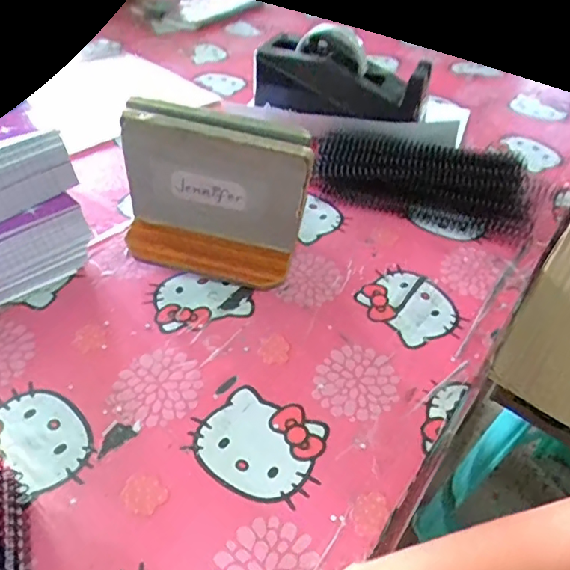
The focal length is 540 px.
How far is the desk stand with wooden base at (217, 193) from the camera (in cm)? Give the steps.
Edges: (120, 135), (312, 174)
Actual size ≈ 16.1 cm
Size in the image = √((312 − 120)² + (174 − 135)²) = 196 px
Depth = focal length × actual size / size in the image = 540 × 16.1 / 196 = 44.4 cm
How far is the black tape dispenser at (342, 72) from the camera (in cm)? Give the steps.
Edges: (254, 59), (430, 78)
Actual size ≈ 20.9 cm
Size in the image = √((430 − 254)² + (78 − 59)²) = 177 px
Depth = focal length × actual size / size in the image = 540 × 20.9 / 177 = 63.8 cm
